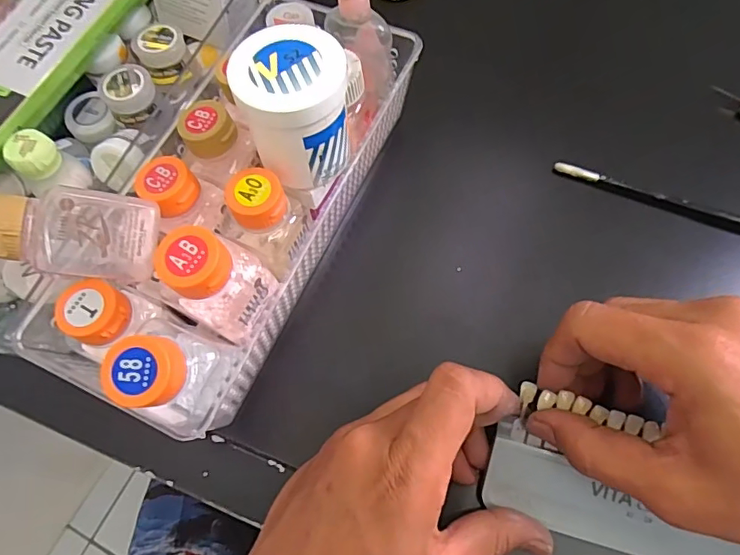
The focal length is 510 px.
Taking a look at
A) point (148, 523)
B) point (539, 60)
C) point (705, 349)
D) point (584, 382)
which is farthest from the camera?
point (539, 60)

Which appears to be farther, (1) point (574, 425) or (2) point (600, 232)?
(2) point (600, 232)

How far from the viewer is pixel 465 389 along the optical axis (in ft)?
0.686

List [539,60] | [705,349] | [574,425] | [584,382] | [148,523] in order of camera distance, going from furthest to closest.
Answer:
[539,60]
[148,523]
[584,382]
[574,425]
[705,349]

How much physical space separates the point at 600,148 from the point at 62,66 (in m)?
0.440

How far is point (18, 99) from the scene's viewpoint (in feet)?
0.937

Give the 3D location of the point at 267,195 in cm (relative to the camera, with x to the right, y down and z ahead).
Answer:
(-5.3, -4.3, 26.3)

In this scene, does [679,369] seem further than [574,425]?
No

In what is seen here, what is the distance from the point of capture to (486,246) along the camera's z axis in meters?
0.543

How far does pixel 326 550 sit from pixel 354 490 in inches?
1.05

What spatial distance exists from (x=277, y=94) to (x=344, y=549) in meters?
0.196

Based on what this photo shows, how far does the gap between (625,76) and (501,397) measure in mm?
368

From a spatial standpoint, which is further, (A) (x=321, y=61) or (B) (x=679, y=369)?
(A) (x=321, y=61)

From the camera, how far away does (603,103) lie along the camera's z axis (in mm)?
471

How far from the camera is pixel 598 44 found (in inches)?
18.11

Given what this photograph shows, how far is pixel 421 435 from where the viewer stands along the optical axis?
0.204 metres

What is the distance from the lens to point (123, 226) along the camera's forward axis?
242 mm

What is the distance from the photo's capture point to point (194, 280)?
21.9 centimetres

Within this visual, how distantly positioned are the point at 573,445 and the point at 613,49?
38.0cm

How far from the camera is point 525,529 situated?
0.242 m

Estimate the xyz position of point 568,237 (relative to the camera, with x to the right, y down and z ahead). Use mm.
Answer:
(200, -40, 511)

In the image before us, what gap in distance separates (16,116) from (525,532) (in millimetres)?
347

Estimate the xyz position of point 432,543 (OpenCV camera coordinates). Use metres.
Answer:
(0.027, 0.114, 0.217)
